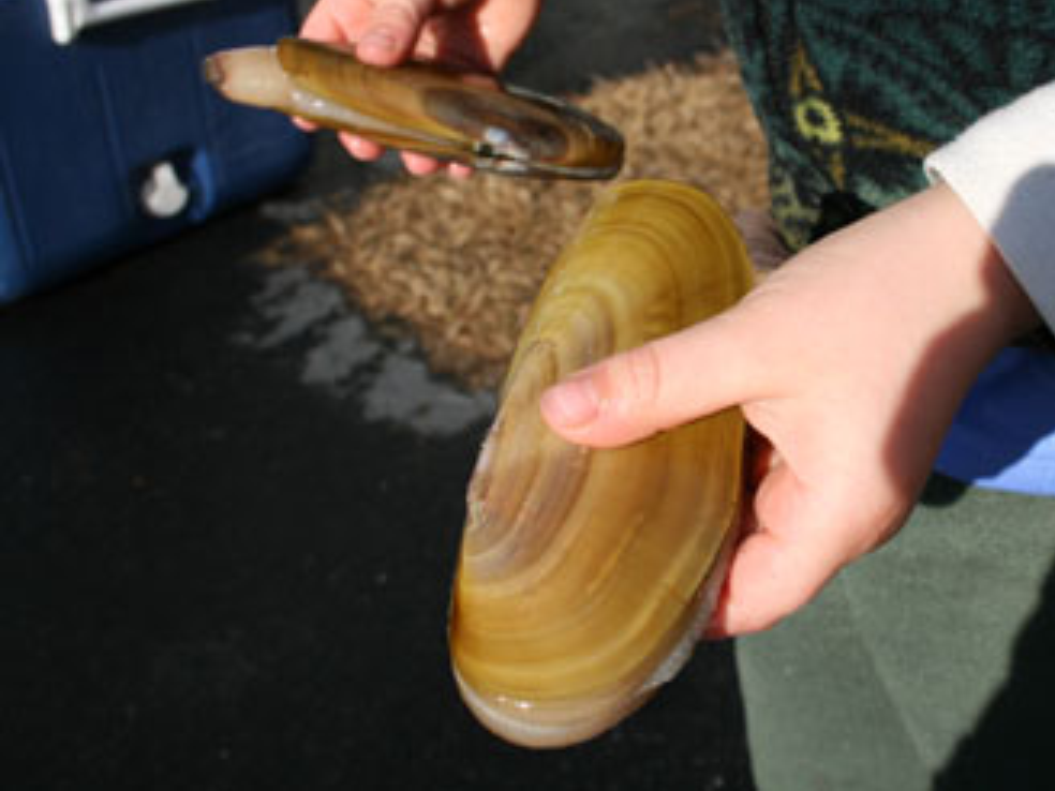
- the large razor clam shell at (599, 516) maximum length: 5.6 inches
- depth at the large razor clam shell at (599, 516): 19.9 inches
- required jaw opening for the large razor clam shell at (599, 516): 2.5 inches
